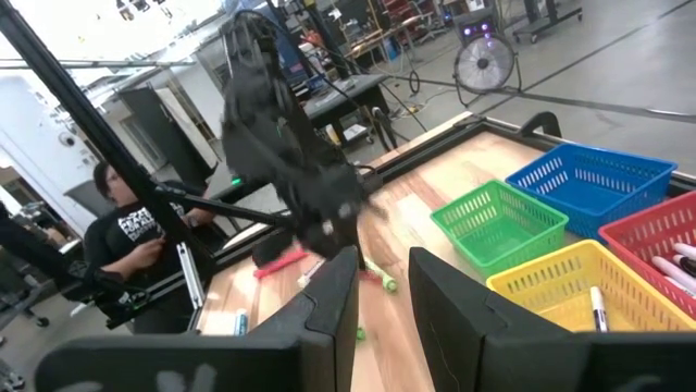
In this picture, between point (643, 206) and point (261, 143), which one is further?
point (643, 206)

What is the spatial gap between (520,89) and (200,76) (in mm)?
3631

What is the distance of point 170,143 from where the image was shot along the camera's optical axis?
4.012 m

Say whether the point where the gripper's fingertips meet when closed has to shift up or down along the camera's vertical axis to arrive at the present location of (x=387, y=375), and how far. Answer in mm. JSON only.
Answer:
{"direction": "down", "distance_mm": 179}

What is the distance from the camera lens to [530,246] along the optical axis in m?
0.381

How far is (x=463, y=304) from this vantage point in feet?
0.226

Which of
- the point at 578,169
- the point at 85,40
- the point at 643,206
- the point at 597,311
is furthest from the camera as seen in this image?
the point at 85,40

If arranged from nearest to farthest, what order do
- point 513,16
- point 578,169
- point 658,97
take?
point 578,169 < point 658,97 < point 513,16

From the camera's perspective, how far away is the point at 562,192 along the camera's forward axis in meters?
0.508

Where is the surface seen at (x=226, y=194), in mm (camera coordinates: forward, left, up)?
(1193, 415, 15)

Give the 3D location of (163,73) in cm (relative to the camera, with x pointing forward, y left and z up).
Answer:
(421.8, 223.6, 150.7)

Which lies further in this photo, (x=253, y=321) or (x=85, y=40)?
(x=85, y=40)

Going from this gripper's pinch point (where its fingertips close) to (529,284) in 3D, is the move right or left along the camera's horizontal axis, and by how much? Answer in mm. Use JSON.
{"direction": "right", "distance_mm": 176}

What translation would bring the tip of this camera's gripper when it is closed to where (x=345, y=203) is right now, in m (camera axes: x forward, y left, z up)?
(0.287, 0.015, 0.014)

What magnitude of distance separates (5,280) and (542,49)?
5875 mm

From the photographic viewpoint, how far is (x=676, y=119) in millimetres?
1885

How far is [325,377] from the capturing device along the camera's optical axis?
0.051m

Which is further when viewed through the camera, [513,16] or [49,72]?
[513,16]

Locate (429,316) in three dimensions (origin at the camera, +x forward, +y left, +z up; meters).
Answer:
(0.086, -0.019, -0.029)

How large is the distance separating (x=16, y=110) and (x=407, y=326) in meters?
4.247

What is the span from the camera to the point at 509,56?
10.462 feet

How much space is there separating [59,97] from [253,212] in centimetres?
41.6

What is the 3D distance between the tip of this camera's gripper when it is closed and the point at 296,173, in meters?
0.295

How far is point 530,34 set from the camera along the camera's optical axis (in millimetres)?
4111

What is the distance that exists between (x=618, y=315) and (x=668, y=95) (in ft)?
8.307

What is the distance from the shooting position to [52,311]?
359.1 cm

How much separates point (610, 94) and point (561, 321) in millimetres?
2756
